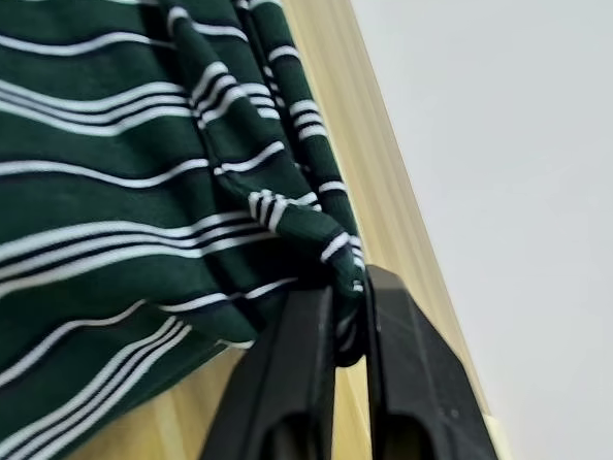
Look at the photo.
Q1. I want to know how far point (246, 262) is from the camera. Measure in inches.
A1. Point (246, 262) sits about 3.5 inches away.

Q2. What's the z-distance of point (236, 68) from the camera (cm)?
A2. Somewhere near 11.8 centimeters.

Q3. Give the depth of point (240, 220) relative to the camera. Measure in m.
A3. Looks like 0.094 meters.

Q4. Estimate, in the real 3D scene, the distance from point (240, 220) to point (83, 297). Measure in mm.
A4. Looks like 53 millimeters.

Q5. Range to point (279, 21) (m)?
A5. I'd say 0.125 meters.

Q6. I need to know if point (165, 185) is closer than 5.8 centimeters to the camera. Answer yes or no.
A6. No.

